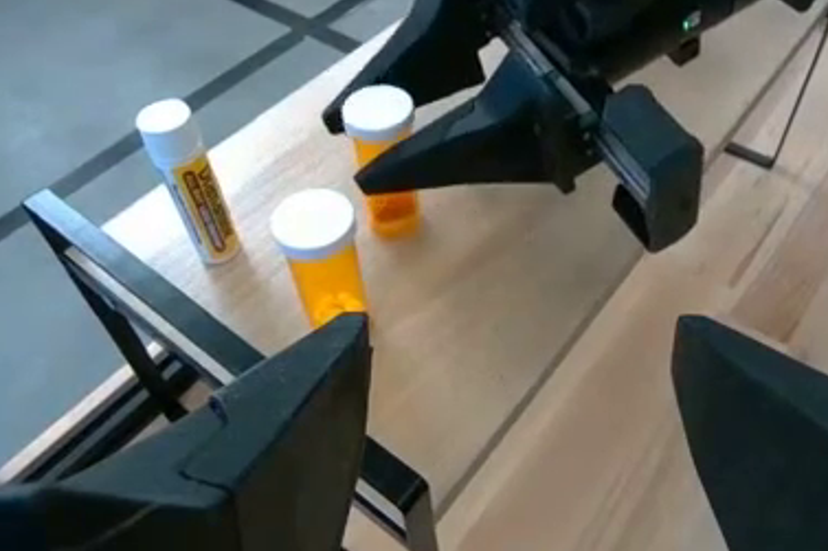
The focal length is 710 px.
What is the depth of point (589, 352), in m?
0.434
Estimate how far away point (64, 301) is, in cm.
154.2
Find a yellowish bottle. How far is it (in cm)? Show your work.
Location: (315, 218)
Endpoints: (288, 265), (354, 246)
Apparent size = sqrt((354 - 288)^2 + (265 - 246)^2) = 69 px
True size: about 2.2 cm
Depth = focal length * true size / apparent size = 710 * 2.2 / 69 = 22.6 cm
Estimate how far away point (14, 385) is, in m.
1.411
